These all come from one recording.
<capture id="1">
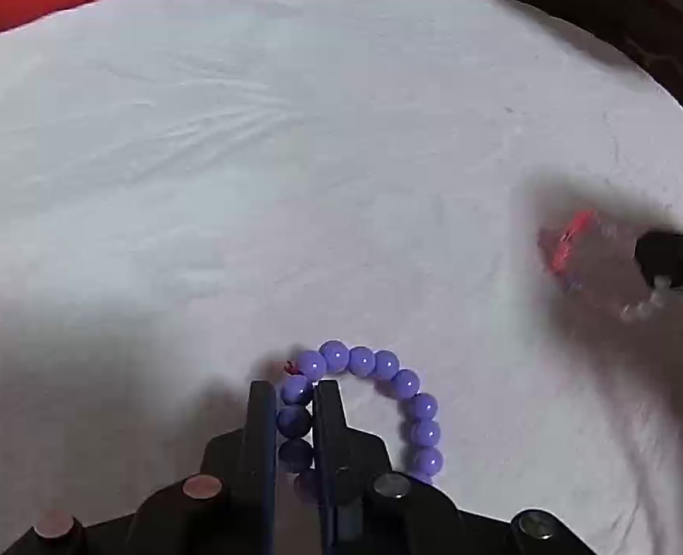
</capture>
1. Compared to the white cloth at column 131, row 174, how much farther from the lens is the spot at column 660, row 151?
3.1 inches
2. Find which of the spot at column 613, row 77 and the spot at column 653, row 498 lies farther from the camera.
the spot at column 613, row 77
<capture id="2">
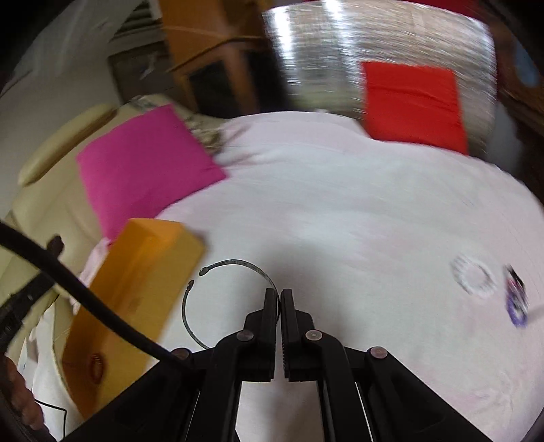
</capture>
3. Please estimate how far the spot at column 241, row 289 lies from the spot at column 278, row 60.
39.8 inches
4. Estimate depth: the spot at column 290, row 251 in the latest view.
12.1 inches
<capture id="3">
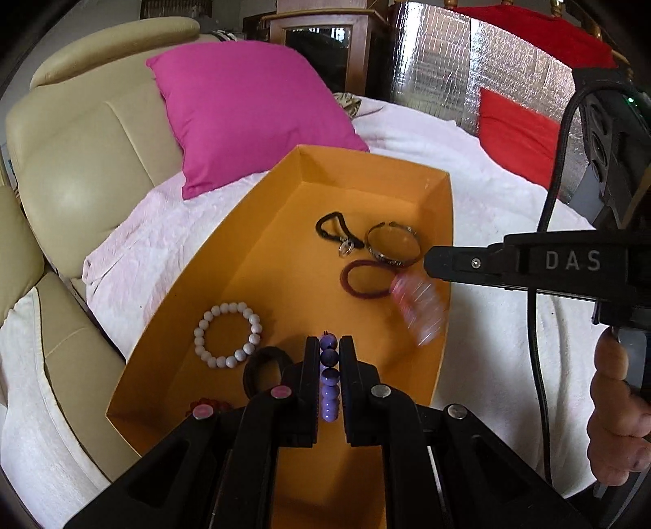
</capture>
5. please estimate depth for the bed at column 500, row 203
15.1 inches
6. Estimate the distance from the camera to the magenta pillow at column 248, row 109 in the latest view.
12.8 inches
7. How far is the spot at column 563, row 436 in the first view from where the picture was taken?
6.0 inches
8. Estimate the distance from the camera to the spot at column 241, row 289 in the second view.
11.0 inches
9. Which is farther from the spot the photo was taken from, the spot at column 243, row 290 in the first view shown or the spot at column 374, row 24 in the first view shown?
the spot at column 374, row 24 in the first view shown
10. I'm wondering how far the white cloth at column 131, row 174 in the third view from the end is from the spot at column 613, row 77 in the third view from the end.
16.6 inches
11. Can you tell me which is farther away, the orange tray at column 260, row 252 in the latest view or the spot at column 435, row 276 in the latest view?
the orange tray at column 260, row 252 in the latest view
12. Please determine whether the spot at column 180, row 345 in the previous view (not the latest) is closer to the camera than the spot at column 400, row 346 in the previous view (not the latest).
no
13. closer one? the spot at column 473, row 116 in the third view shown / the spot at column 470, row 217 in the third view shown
the spot at column 470, row 217 in the third view shown
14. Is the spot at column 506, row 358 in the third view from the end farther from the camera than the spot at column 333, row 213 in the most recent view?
no
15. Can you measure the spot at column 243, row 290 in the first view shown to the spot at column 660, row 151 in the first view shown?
12.7 inches
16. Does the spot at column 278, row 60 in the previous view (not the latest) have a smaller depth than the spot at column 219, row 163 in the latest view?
no
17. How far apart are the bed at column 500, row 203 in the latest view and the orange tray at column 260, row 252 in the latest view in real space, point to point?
17.6 inches
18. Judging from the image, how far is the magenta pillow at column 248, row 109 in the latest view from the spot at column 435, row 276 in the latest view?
15.0 inches
